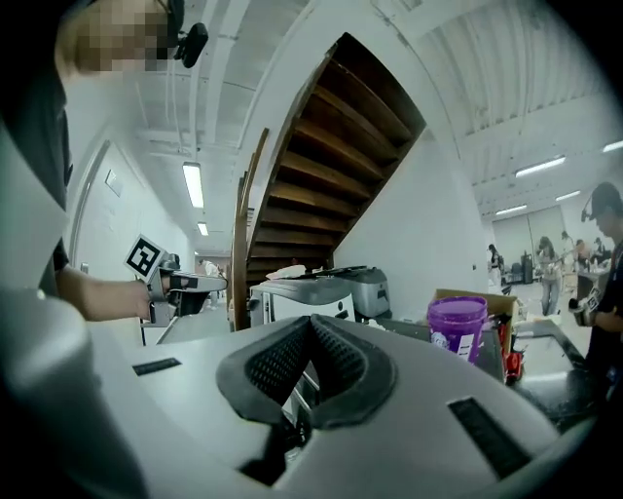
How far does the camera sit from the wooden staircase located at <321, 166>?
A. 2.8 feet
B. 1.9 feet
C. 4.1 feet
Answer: C
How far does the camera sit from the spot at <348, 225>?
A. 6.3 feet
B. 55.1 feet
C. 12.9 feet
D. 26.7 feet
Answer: A
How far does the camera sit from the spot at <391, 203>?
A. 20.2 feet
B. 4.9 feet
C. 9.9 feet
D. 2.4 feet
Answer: B
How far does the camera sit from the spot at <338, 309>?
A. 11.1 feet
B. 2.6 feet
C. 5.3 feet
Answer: B
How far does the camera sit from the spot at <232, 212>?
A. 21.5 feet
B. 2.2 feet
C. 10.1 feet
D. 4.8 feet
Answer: C
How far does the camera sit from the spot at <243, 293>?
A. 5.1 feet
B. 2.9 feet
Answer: A
